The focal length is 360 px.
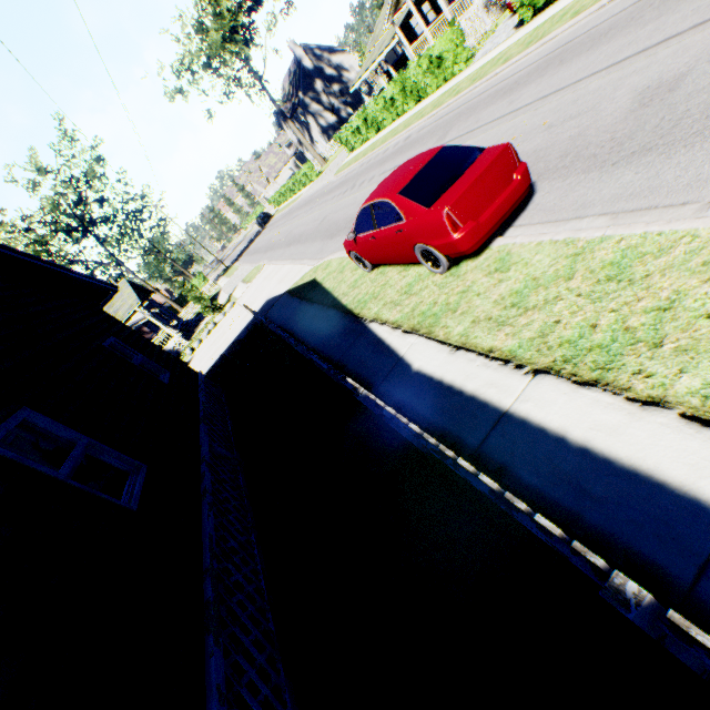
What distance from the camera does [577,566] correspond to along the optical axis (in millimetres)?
2348

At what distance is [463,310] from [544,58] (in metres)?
10.2

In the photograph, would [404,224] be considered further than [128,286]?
No

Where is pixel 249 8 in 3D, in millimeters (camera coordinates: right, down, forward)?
(-10650, -34851, 35688)

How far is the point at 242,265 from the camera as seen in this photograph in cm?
3766

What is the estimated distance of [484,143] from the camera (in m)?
9.38

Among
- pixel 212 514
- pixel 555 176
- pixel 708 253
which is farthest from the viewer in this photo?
pixel 555 176

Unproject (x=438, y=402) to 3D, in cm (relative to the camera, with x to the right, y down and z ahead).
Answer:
(106, 60, 449)

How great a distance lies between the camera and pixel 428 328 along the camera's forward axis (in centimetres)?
564

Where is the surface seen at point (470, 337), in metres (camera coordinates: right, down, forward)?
(1.57, -0.23, 4.80)

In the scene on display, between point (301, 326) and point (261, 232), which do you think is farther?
point (261, 232)

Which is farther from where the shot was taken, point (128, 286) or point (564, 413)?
point (128, 286)

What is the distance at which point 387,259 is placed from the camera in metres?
7.62

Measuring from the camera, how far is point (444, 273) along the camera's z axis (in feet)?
20.7

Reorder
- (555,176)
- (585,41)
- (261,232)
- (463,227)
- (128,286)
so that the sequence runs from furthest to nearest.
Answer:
(261,232) > (128,286) > (585,41) > (555,176) > (463,227)

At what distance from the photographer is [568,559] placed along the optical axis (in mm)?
2402

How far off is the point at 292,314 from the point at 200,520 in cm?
791

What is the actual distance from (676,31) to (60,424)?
11437mm

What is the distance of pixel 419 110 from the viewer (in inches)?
757

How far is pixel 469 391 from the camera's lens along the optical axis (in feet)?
13.9

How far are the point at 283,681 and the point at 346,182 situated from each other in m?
23.6

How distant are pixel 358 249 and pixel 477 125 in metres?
6.23

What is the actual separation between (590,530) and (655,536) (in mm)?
371
